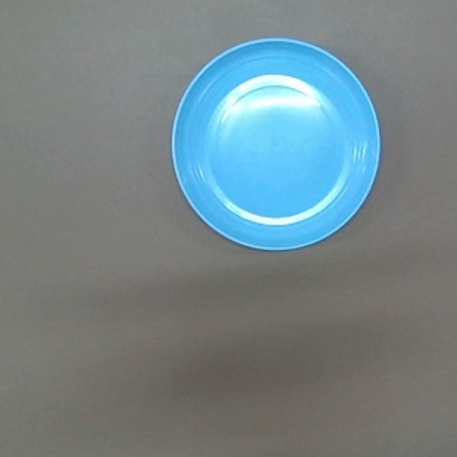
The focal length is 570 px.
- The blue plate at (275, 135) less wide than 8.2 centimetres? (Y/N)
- N
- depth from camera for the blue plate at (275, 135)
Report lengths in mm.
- 558 millimetres
